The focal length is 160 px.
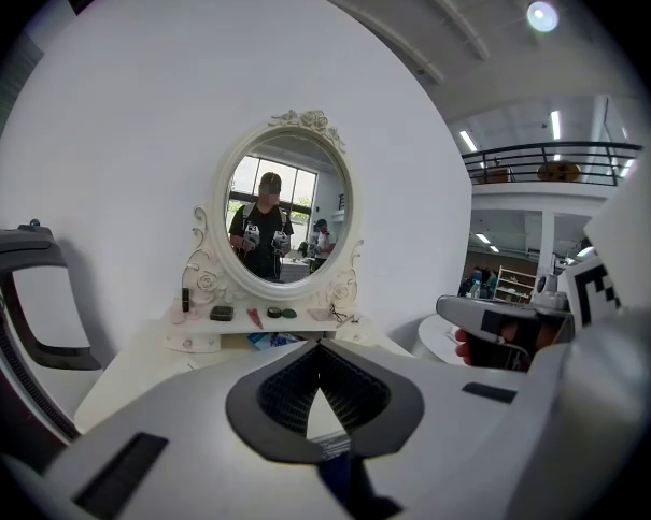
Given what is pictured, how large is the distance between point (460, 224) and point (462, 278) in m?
0.60

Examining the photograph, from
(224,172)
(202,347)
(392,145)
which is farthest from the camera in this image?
(392,145)

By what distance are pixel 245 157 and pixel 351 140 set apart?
1.371ft

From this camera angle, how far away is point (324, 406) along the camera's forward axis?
0.30 metres

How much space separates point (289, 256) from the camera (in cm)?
58.1

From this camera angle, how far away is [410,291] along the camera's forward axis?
3.013 ft

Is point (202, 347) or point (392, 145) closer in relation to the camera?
point (202, 347)

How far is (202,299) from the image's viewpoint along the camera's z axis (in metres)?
0.43

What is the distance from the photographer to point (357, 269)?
0.69m

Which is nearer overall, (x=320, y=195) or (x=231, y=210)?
(x=231, y=210)

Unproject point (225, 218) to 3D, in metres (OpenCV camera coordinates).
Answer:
(-0.312, -0.132, 0.449)

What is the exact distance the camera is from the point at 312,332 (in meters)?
0.57

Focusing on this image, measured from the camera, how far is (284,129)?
0.46 metres

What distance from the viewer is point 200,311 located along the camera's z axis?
1.350 feet

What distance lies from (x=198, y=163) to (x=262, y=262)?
380 mm

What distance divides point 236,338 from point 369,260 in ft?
2.00

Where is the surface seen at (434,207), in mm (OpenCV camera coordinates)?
(703, -338, 922)
